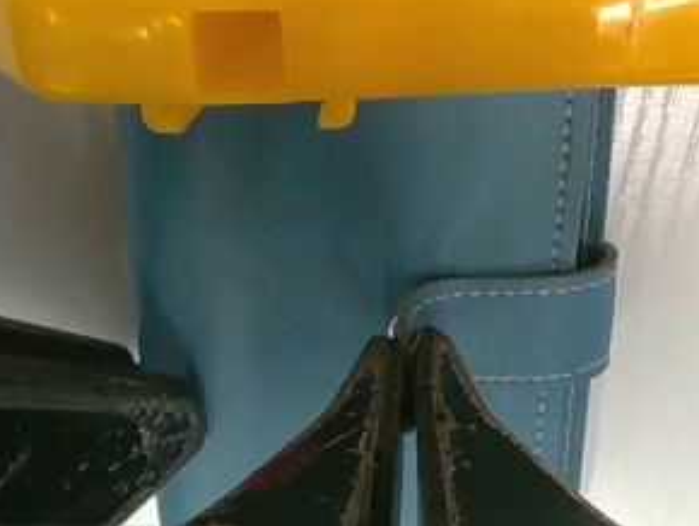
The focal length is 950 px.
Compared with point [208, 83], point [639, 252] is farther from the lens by 9 cm.
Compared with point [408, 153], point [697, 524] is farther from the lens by 5 cm.
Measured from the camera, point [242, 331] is 16 cm away.
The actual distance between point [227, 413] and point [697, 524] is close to 10 cm.
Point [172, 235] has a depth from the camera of 15 cm.
